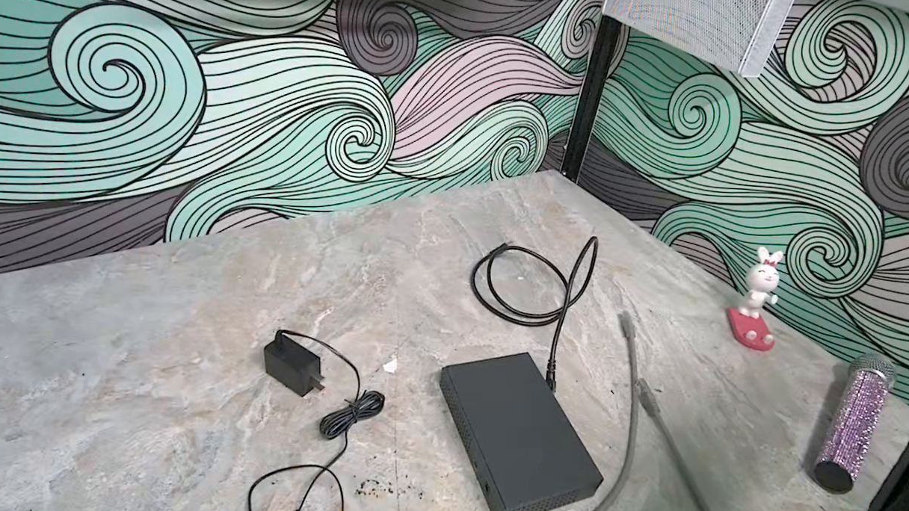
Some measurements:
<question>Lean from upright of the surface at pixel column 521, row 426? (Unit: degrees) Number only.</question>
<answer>88</answer>
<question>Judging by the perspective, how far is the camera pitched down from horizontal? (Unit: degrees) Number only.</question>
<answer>32</answer>
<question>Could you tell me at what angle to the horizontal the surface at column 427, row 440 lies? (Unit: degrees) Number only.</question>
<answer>0</answer>
